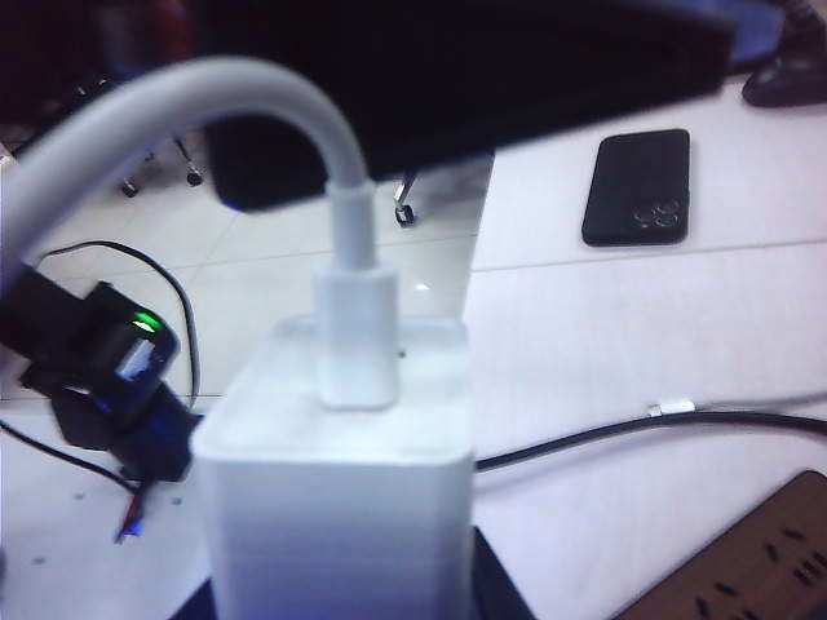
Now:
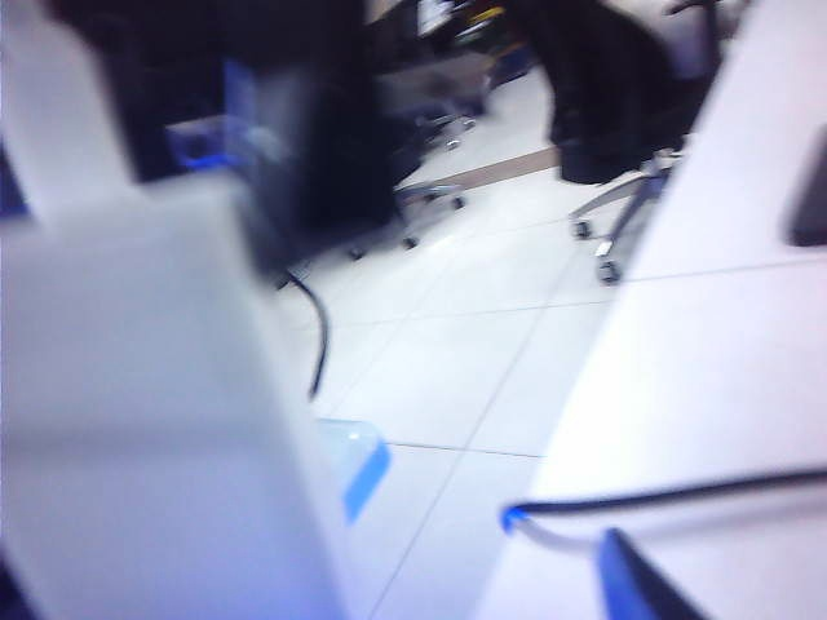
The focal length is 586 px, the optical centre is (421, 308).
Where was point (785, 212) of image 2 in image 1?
[579, 215]
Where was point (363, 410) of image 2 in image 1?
hidden
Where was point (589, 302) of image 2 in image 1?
[388, 245]
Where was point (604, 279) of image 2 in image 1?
[401, 221]
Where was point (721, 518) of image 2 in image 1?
[567, 459]
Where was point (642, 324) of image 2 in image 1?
[490, 311]
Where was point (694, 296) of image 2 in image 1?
[525, 286]
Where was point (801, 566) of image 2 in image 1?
[619, 485]
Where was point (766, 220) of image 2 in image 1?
[567, 221]
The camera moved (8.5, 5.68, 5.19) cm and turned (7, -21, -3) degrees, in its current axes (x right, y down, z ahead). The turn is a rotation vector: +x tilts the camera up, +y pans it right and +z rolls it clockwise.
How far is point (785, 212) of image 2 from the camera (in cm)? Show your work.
Same point in image 1: (579, 215)
Lens distortion: small
With the camera's turn undone = (579, 215) rotated by (-7, 21, 3) degrees = (848, 294)
Shift in y = 294 − 212 = 82 px
Pixels from centre = 294 − 308 = -14 px
Depth = (focal length × move down − pixels from centre × move ahead) ÷ shift = (586 × 5.68 − (-14) × 5.19) ÷ 82 = (3328.48 − (-72.66)) ÷ 82 = 3401.14 ÷ 82 = 41.5 cm
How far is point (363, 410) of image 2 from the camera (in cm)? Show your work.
Same point in image 1: hidden, so can't triangulate
Depth by eye ≈ 192.9 cm
